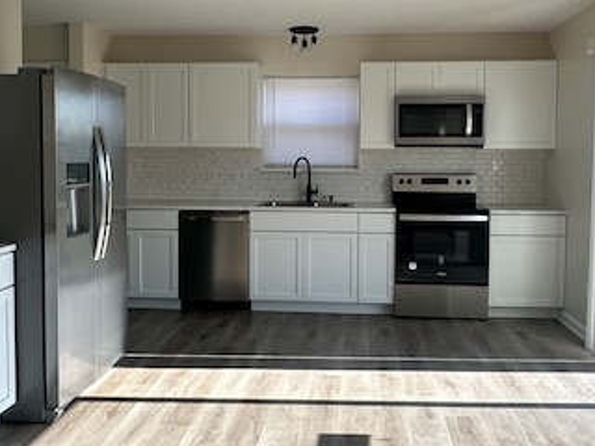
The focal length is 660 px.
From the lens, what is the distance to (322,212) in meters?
5.41

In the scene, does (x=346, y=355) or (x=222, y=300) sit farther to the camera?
(x=222, y=300)

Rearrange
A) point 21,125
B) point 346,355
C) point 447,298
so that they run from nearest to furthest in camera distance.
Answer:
point 21,125 → point 346,355 → point 447,298

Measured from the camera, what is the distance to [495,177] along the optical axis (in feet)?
19.0

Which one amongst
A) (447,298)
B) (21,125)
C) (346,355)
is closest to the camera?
(21,125)

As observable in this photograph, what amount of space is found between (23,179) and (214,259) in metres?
2.44

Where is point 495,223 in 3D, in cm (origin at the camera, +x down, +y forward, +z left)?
(0, 524, -159)

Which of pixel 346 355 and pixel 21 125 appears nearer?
pixel 21 125

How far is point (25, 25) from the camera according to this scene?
17.6 feet

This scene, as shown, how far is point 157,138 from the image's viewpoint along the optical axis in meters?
5.75

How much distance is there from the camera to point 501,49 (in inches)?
221

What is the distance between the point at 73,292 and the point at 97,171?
2.23ft

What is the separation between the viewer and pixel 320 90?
5922 millimetres

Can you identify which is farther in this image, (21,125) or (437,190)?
(437,190)

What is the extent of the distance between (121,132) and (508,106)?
10.4 feet

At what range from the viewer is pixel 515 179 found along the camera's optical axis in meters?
5.78

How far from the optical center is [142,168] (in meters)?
6.15

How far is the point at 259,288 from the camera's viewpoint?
18.2 feet

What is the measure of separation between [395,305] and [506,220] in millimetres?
1132

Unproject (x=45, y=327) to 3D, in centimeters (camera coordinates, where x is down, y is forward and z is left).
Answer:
(51, 335, 125)

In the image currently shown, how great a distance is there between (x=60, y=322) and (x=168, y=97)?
2.80 metres

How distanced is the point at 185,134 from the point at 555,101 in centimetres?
317

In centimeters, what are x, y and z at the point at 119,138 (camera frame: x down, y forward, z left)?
(-55, 421, 113)
